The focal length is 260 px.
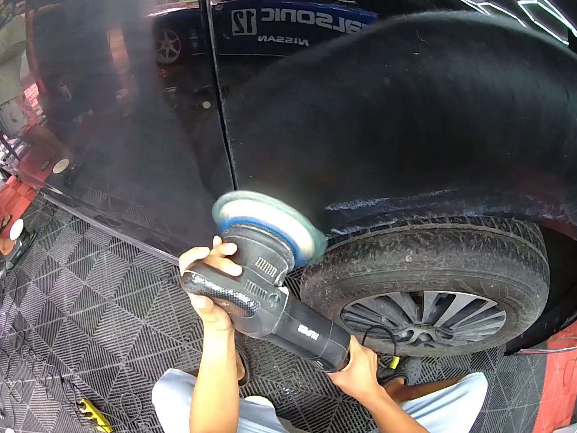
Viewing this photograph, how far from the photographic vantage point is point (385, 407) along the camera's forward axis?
310mm

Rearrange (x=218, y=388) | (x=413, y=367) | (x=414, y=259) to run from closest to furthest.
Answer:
(x=218, y=388)
(x=414, y=259)
(x=413, y=367)

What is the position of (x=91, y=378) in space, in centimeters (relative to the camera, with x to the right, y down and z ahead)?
(-76.4, 66.7, 63.8)

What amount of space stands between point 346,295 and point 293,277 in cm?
18.1

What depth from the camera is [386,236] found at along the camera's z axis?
15.53 inches

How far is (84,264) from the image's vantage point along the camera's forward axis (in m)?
0.916

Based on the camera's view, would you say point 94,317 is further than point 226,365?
Yes

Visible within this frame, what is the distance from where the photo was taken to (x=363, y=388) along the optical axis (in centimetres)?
34.0

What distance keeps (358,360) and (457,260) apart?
0.219 m

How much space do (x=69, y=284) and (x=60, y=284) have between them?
0.073 m

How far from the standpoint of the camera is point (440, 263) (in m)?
0.334

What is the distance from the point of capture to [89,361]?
675mm

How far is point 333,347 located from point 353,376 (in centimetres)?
8.5

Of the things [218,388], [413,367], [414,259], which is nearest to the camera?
[218,388]

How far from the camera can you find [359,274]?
42.5 cm

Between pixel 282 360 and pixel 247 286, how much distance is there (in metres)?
0.662

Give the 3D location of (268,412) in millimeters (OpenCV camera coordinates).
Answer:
(-27, 400, 408)

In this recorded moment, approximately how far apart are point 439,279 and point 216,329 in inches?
13.30

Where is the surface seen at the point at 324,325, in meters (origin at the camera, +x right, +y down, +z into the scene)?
(0.054, 0.152, 0.334)

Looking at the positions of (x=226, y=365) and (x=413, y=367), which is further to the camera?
(x=413, y=367)

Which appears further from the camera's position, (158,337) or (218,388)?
(158,337)

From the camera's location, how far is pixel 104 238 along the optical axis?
1.001 metres

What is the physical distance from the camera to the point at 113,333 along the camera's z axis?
764mm
